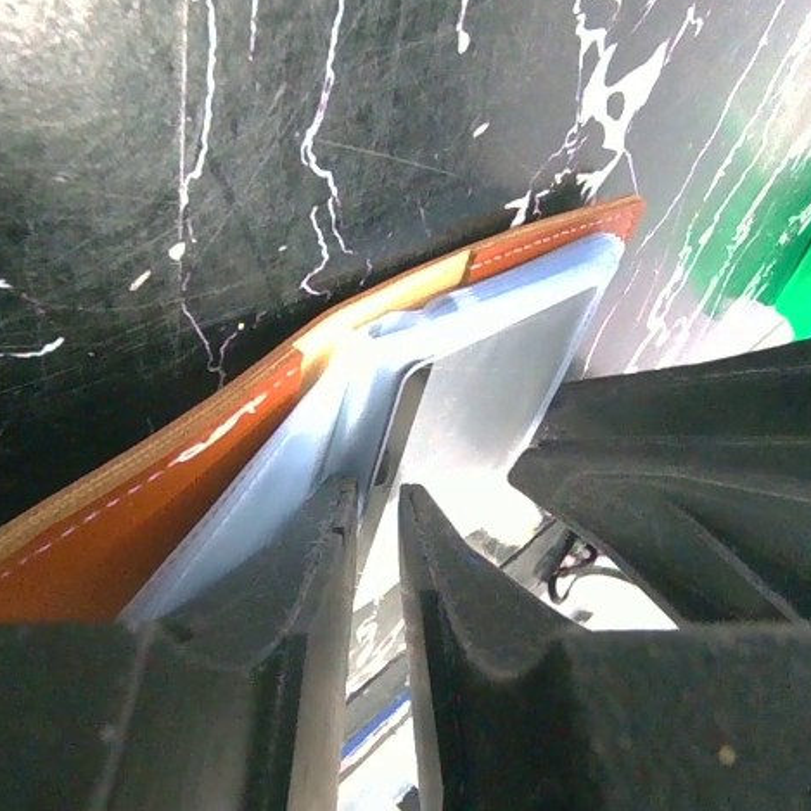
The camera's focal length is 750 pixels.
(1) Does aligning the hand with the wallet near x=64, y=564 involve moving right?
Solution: no
